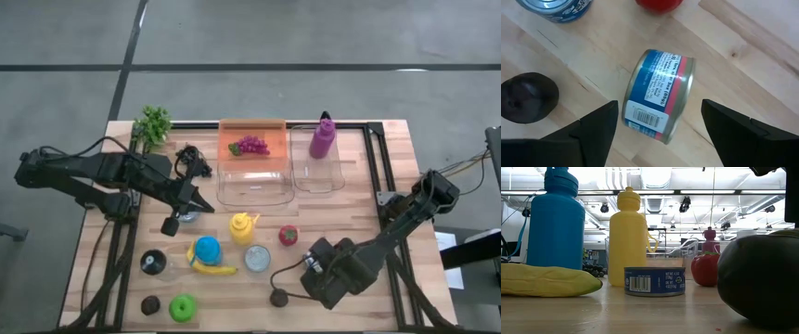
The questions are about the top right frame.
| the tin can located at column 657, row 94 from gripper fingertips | 1.1 centimeters |
